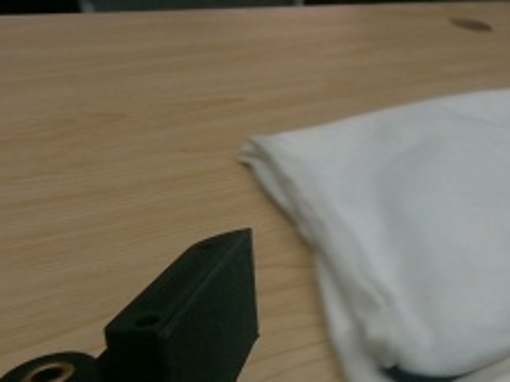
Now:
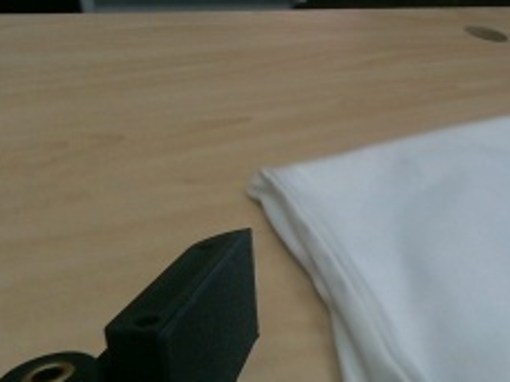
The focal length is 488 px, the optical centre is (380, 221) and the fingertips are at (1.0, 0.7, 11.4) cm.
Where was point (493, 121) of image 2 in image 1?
[471, 96]
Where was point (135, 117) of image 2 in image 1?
[135, 98]
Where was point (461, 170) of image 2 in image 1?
[442, 137]
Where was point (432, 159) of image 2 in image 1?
[414, 128]
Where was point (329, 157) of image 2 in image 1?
[315, 126]
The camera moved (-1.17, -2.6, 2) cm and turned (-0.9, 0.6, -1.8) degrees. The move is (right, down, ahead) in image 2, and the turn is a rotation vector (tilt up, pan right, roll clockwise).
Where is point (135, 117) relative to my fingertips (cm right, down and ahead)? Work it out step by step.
Same point in image 1: (135, 98)
Lens distortion: small
Without the rotation = (135, 98) rotated by (0.9, -0.6, 1.8) degrees = (132, 81)
Shift in y = 81 - 117 = -36 px
Pixels from centre = 81 - 221 = -140 px
Depth = (focal length * move down - pixels from centre * move ahead) / shift = (488 * (-2.6) - (-140) * 2) / (-36) = (-1268.8 - (-280)) / (-36) = -988.8 / (-36) = 27.5 cm
Right of the camera ~ -13.9 cm
Down from the camera ~ -6.0 cm
Offset = (right, down, depth) - fingertips = (-13.9, -6.0, 27.5) - (1.0, 0.7, 11.4) = (-14.9, -6.7, 16.1) cm
Would closing now pinch that exact spot? no
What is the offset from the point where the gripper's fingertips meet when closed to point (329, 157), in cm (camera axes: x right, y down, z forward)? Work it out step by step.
Same point in image 1: (315, 126)
Lens distortion: small
Without the rotation = (315, 126) rotated by (0.9, -0.6, 1.8) degrees = (313, 116)
Shift in y = 116 - 157 = -41 px
Pixels from centre = 116 - 221 = -105 px
Depth = (focal length * move down - pixels from centre * move ahead) / shift = (488 * (-2.6) - (-105) * 2) / (-41) = (-1268.8 - (-210)) / (-41) = -1058.8 / (-41) = 25.8 cm
Right of the camera = (x - centre x) * depth / focal length = (329 - 380) * 25.8 / 488 = -2.7 cm
Down from the camera = (y - centre y) * depth / focal length = (157 - 221) * 25.8 / 488 = -3.4 cm
Offset = (right, down, depth) - fingertips = (-2.7, -3.4, 25.8) - (1.0, 0.7, 11.4) = (-3.7, -4.1, 14.4) cm
Would closing now pinch that exact spot? no
